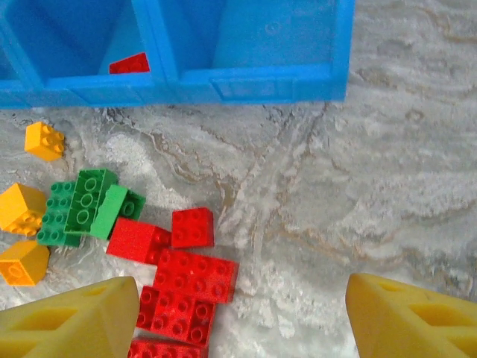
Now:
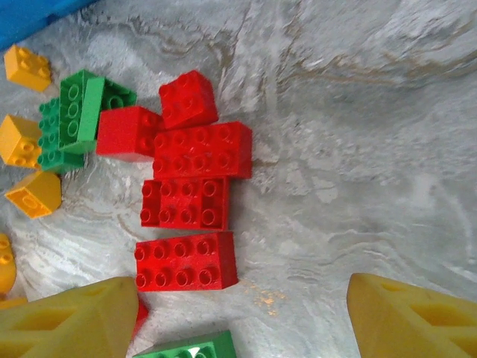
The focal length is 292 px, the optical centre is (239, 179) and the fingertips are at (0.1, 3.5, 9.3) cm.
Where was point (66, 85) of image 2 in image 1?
[85, 175]
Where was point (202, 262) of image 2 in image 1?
out of view
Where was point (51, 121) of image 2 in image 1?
[61, 203]
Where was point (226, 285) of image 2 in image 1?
out of view
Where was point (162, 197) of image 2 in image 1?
[157, 305]
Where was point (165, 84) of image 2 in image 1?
[178, 208]
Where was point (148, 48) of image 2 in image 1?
[164, 164]
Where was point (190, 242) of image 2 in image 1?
[176, 352]
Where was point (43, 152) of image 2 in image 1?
[44, 227]
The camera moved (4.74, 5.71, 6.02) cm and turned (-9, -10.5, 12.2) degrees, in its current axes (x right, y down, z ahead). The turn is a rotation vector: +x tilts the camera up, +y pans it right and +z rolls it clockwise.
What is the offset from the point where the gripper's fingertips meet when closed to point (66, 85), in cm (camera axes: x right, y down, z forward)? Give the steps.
In image 1: (85, 175)
Lens distortion: small
Without the rotation = (85, 175) rotated by (9, 10.5, -12.2) degrees = (145, 156)
Shift in x = 145 - 66 = 79 px
Pixels from centre = 145 - 239 = -94 px
Depth = (focal length * move right - pixels from centre * move ahead) / shift = (292 * 4.74 - (-94) * 6.02) / 79 = (1384.08 - (-565.88)) / 79 = 1949.96 / 79 = 24.7 cm
Right of the camera: about -14.8 cm
Down from the camera: about -8.0 cm
From the fingertips = (right, down, depth) - fingertips = (-14.8, -8.0, 24.7) - (0.1, 3.5, 9.3) = (-14.9, -11.5, 15.4) cm
Between the fingers? no
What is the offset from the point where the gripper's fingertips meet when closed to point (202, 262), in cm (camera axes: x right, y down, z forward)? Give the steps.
In image 1: out of view, so can't triangulate
Depth by eye: about 17.0 cm
Right of the camera = (x - centre x) * depth / focal length = (202 - 239) * 17.0 / 292 = -2.2 cm
Down from the camera = (y - centre y) * depth / focal length = (262 - 179) * 17.0 / 292 = 4.8 cm
From the fingertips = (right, down, depth) - fingertips = (-2.2, 4.8, 17.0) - (0.1, 3.5, 9.3) = (-2.3, 1.3, 7.7) cm
Between the fingers? no
